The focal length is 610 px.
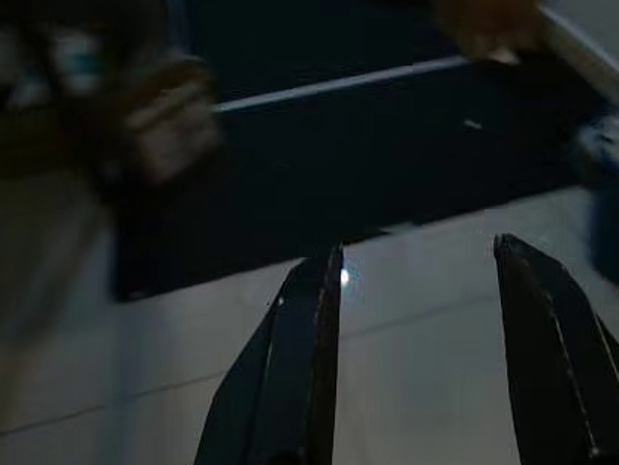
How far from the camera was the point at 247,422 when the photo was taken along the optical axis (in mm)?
74

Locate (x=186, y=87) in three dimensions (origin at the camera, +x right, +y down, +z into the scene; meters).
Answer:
(-0.262, -0.314, 1.358)

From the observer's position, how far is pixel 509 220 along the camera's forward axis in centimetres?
123.4

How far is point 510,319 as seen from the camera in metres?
0.099

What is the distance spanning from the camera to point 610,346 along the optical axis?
3.10 inches

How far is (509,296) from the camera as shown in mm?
102

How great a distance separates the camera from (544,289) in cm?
8.7

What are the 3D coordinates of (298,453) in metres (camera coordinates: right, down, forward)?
(-0.001, 0.024, 0.069)

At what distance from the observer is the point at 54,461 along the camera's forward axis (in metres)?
1.042

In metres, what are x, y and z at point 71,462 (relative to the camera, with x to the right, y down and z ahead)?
(-0.363, 0.353, 1.035)

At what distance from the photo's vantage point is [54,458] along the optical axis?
1.043 meters

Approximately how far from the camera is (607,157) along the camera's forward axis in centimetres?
97.4
